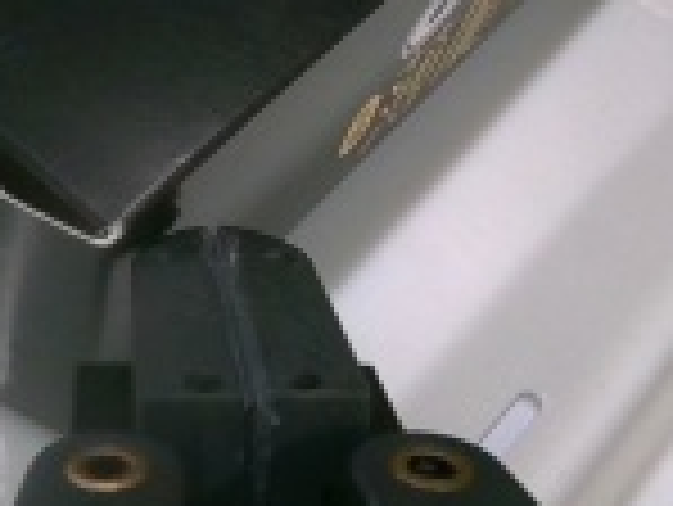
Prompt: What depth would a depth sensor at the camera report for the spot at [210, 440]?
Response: Close to 75 mm.

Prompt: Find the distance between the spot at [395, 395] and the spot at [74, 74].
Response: Somewhere around 84 mm.

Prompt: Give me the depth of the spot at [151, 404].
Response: It's about 74 mm away.

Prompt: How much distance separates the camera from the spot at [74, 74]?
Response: Estimated at 82 mm.

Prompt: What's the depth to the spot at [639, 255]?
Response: About 178 mm from the camera.

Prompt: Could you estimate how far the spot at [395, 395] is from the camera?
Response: It's roughly 152 mm from the lens.

